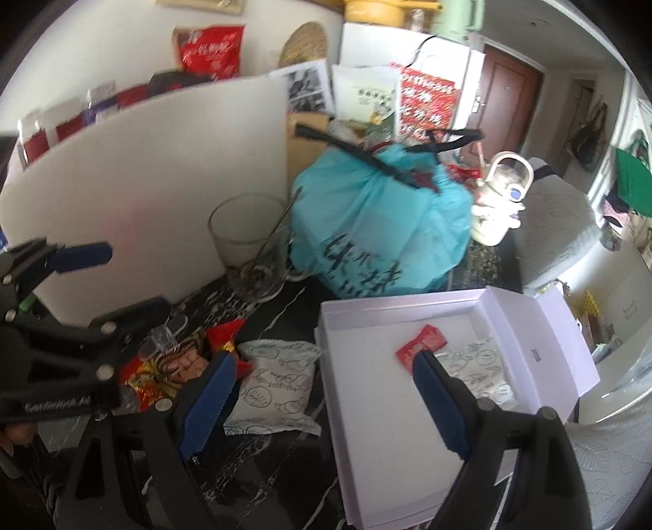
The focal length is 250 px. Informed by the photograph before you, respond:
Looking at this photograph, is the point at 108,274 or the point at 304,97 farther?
the point at 304,97

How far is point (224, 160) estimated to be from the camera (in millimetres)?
226

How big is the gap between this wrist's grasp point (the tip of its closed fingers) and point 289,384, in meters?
0.100

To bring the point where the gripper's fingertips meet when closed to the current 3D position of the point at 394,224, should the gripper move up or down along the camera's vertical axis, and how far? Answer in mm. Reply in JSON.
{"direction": "up", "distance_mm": 88}

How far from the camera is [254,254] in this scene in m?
0.233

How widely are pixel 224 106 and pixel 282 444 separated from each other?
0.333 m

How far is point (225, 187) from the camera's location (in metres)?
0.249

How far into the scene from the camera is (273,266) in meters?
0.265

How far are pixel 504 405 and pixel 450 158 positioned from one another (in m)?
0.661

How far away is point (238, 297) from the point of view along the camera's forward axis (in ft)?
1.022

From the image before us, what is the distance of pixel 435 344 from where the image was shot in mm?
276

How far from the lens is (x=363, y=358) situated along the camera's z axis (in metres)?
0.268

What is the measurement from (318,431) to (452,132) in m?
0.320

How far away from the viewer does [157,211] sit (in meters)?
0.209

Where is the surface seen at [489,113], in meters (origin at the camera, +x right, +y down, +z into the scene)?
(2.321, -2.358, 2.310)

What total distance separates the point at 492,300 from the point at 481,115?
12.318 ft

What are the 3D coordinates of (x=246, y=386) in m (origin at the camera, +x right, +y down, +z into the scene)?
(-0.071, 0.096, 0.211)

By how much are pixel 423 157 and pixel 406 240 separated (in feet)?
0.314

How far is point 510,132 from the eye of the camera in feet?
7.637

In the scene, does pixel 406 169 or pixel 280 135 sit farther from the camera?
pixel 280 135

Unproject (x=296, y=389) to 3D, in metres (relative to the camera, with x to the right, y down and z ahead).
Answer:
(-0.024, 0.095, 0.208)

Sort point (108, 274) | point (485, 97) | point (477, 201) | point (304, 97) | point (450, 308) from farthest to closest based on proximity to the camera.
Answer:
point (485, 97)
point (304, 97)
point (477, 201)
point (450, 308)
point (108, 274)

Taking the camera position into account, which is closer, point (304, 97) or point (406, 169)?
point (406, 169)

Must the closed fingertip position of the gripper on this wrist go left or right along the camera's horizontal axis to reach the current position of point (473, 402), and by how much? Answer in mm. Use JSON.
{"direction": "right", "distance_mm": 51}

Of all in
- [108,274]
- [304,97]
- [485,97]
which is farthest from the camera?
[485,97]

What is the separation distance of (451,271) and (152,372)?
44.9 cm

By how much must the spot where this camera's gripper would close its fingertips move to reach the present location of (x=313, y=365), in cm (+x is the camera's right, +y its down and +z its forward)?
(-1.0, 4.7, 11.4)
